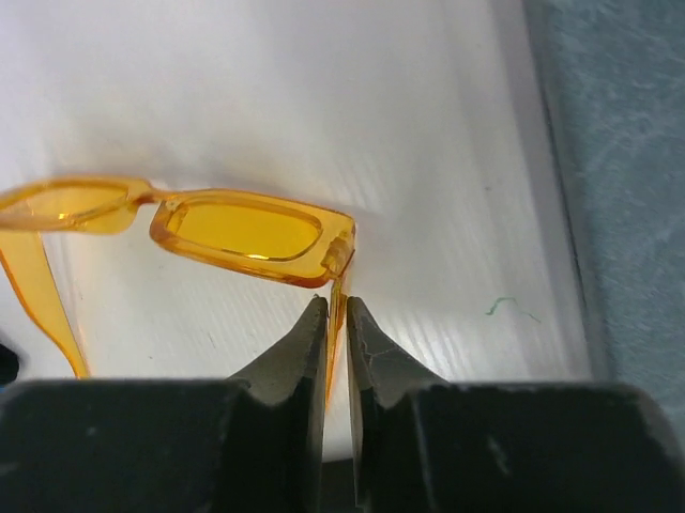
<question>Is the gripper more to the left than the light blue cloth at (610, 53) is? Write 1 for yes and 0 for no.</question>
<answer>1</answer>
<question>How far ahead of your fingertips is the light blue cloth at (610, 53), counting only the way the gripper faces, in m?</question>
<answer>0.010 m</answer>
